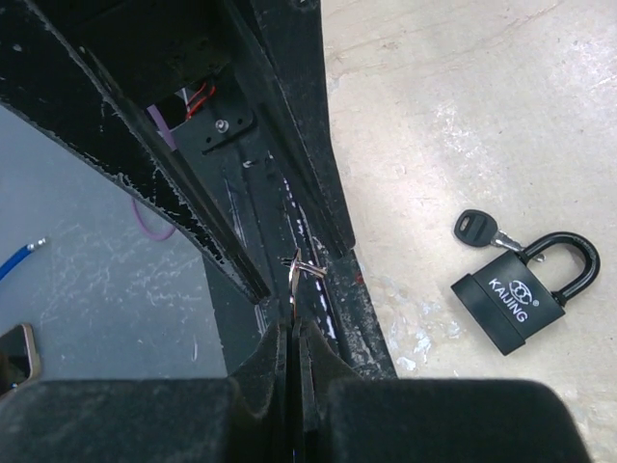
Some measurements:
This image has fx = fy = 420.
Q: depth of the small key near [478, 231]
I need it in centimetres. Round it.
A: ~31 cm
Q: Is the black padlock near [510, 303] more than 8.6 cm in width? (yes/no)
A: no
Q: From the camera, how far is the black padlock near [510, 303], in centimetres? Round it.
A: ~27 cm
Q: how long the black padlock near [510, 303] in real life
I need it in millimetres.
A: ~87 mm
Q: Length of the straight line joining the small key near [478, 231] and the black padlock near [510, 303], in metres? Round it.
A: ~0.06 m
